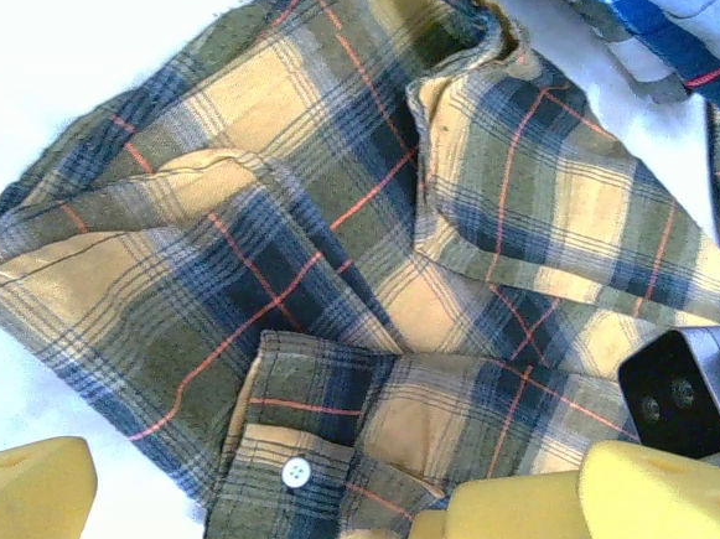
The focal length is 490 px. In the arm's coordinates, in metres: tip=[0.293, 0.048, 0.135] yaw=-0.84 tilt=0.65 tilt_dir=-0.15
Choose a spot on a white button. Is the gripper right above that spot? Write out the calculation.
White button: at (295, 473)
Spot straight below the gripper: (191, 357)
Offset right in the picture ≈ 0.041 m
Offset up in the picture ≈ -0.053 m
Picture right, in the arm's axes = (cos(yaw), sin(yaw)) = (cos(-0.84), sin(-0.84)) = (0.667, -0.745)
Picture up, in the arm's axes = (-sin(yaw), cos(yaw)) = (0.745, 0.667)
Move = offset right × picture right + offset up × picture up = 0.041 × (0.667, -0.745) + (-0.053) × (0.745, 0.667) = (-0.012, -0.066) m
Target = tip + move = (0.293, 0.048) + (-0.012, -0.066) = (0.281, -0.018) m
Length of the move = √((-0.012)² + (-0.066)²) = 0.067 m
Lined up (within 0.02 m)? 0.067 ≥ 0.02, so no
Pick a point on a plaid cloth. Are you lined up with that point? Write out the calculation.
Plaid cloth: at (705, 74)
Spot straight below the gripper: (191, 357)
Offset right in the picture ≈ 0.280 m
Offset up in the picture ≈ 0.146 m
Picture right, in the arm's axes = (cos(yaw), sin(yaw)) = (cos(-0.84), sin(-0.84)) = (0.667, -0.745)
Picture up, in the arm's axes = (-sin(yaw), cos(yaw)) = (0.745, 0.667)
Move = offset right × picture right + offset up × picture up = 0.280 × (0.667, -0.745) + 0.146 × (0.745, 0.667) = (0.296, -0.111) m
Target = tip + move = (0.293, 0.048) + (0.296, -0.111) = (0.589, -0.063) m
Length of the move = √(0.296² + (-0.111)²) = 0.316 m
Lined up (within 0.02 m)? 0.316 ≥ 0.02, so no
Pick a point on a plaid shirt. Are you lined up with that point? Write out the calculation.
Plaid shirt: at (358, 244)
Spot straight below the gripper: (191, 357)
Offset right in the picture ≈ 0.080 m
Offset up in the picture ≈ 0.045 m
Picture right, in the arm's axes = (cos(yaw), sin(yaw)) = (cos(-0.84), sin(-0.84)) = (0.667, -0.745)
Picture up, in the arm's axes = (-sin(yaw), cos(yaw)) = (0.745, 0.667)
Move = offset right × picture right + offset up × picture up = 0.080 × (0.667, -0.745) + 0.045 × (0.745, 0.667) = (0.087, -0.030) m
Target = tip + move = (0.293, 0.048) + (0.087, -0.030) = (0.380, 0.018) m
Length of the move = √(0.087² + (-0.030)²) = 0.092 m
Lined up (within 0.02 m)? 0.092 ≥ 0.02, so no
